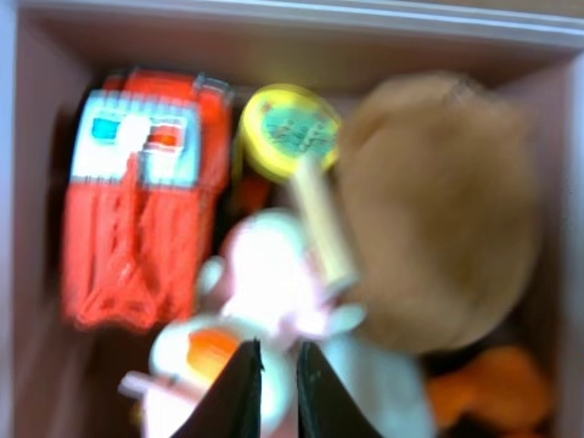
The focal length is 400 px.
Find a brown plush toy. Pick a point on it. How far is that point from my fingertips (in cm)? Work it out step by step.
Where the fingertips would meet: pixel (279, 359), depth ≈ 9.5 cm
Brown plush toy: pixel (437, 189), depth ≈ 13.1 cm
Ahead = object depth - fingertip depth = 13.1 - 9.5 = 3.6 cm
Right of the fingertips ≈ 5.2 cm
Down from the fingertips ≈ -4.4 cm
Distance = √(ahead² + right² + down²) = √(3.6² + 5.2² + (-4.4)²) = 7.7 cm
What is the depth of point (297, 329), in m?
0.138
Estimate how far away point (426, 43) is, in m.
0.133
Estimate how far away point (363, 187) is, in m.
0.147
